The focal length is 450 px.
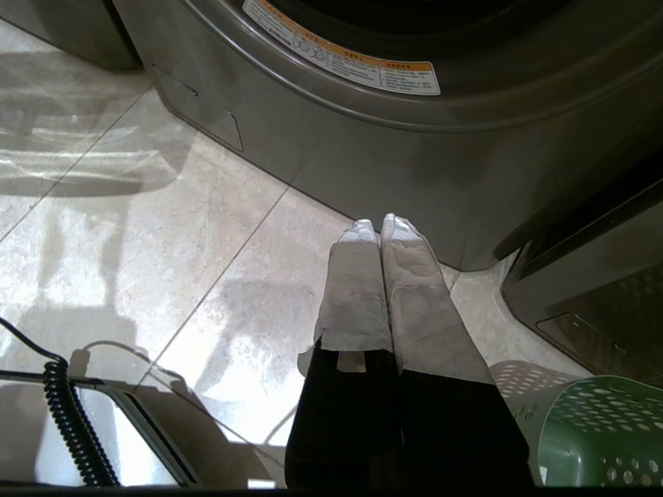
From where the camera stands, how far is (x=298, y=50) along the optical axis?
493 millimetres

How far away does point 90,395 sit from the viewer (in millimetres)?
441

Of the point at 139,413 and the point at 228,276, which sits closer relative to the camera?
the point at 139,413

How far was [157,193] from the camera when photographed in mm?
779

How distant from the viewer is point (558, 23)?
1.109 ft

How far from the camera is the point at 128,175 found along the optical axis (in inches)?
31.04

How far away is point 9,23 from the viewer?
87.6cm

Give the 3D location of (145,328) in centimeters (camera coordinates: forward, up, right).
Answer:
(70.4, -12.7, -29.6)

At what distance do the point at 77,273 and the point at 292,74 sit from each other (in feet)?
1.618

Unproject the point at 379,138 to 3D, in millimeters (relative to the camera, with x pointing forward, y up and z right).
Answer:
(522, 130, 55)

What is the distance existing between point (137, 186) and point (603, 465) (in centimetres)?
86.7

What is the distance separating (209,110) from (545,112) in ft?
1.660

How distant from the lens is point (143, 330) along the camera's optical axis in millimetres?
703

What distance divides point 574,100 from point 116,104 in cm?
78.4

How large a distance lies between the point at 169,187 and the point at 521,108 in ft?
1.972

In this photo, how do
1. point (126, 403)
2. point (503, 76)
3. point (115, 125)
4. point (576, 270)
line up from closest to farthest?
1. point (503, 76)
2. point (126, 403)
3. point (576, 270)
4. point (115, 125)

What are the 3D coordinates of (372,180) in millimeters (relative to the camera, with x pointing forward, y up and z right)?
(613, 94, 55)

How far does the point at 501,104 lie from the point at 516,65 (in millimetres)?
36

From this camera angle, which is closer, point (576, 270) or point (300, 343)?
point (576, 270)

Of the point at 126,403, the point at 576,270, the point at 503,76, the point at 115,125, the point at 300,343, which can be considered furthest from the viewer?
the point at 115,125

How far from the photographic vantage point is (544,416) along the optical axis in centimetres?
39.6

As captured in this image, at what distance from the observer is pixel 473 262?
27.39 inches
